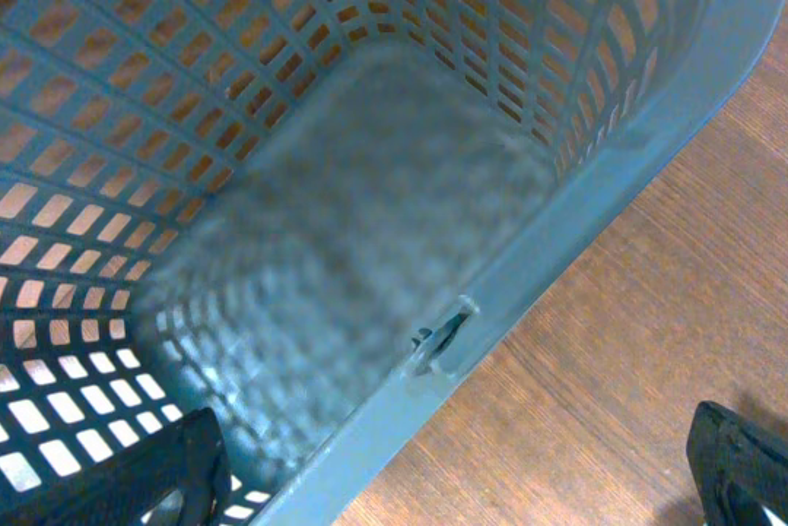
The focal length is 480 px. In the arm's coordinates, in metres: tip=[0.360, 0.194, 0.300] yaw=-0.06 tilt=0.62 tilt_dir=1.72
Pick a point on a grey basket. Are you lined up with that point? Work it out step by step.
Grey basket: at (288, 231)
Where the gripper would land if lowered vertically: (515, 360)
Offset right in the picture: about -0.192 m
Offset up in the picture: about 0.108 m
Picture right, in the arm's axes = (cos(yaw), sin(yaw)) = (cos(-0.06), sin(-0.06)) = (0.998, -0.060)
Picture up, in the arm's axes = (-sin(yaw), cos(yaw)) = (0.060, 0.998)
Move = offset right * picture right + offset up * picture up = -0.192 * (0.998, -0.060) + 0.108 * (0.060, 0.998) = (-0.185, 0.119) m
New position = tip + move = (0.360, 0.194) + (-0.185, 0.119) = (0.175, 0.313) m
Length of the move = sqrt((-0.185)^2 + 0.119^2) = 0.220 m
Lined up (within 0.02 m)? 0.220 >= 0.02, so no
